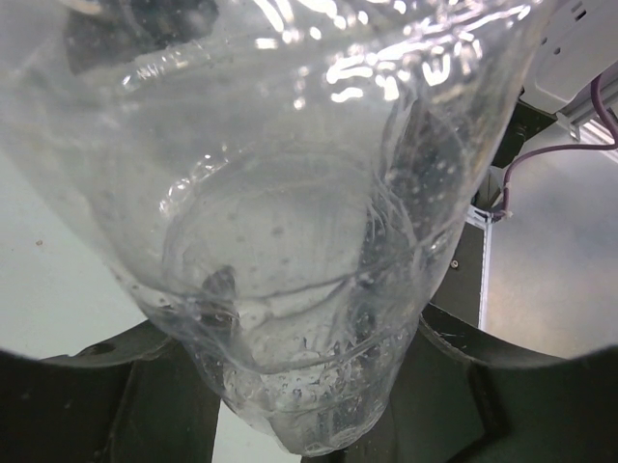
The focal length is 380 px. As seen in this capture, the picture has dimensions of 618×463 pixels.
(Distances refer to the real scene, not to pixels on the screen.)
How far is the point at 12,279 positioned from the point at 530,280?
52.6cm

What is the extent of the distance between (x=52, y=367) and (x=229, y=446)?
0.898 ft

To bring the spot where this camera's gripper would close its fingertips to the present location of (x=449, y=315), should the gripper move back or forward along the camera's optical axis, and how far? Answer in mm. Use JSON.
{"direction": "back", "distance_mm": 53}

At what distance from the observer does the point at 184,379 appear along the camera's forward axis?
8.8cm

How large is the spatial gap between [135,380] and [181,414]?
2.7cm

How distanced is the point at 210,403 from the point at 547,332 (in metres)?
0.46

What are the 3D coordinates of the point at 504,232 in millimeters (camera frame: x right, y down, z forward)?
(247, -2, 483)

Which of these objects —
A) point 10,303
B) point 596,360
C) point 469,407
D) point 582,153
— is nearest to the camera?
point 596,360

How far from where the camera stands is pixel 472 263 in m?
0.44

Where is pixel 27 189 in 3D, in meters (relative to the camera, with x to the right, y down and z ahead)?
(-0.223, -0.035, 0.293)

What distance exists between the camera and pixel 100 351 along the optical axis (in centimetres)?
7.4

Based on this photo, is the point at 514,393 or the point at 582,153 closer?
the point at 514,393

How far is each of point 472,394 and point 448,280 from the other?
14.72 inches

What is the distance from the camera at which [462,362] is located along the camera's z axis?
6.5 cm

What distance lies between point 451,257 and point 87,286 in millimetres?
354

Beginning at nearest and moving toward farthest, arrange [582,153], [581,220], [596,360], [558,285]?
[596,360]
[558,285]
[581,220]
[582,153]

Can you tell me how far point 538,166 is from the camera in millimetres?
576

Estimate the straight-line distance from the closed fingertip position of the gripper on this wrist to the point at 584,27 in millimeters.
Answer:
324

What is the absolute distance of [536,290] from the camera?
462mm

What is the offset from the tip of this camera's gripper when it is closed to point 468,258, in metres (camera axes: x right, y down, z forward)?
(0.184, 0.011, 0.288)

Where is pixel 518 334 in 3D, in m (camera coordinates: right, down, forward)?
(0.232, 0.113, 0.423)

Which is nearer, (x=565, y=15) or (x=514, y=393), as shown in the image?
(x=514, y=393)

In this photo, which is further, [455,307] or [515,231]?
[515,231]

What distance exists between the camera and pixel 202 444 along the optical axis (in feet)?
0.33

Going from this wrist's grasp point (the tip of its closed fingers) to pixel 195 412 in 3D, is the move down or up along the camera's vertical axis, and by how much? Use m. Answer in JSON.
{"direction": "down", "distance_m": 0.027}

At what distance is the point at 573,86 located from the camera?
331mm

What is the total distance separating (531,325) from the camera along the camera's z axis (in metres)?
0.44
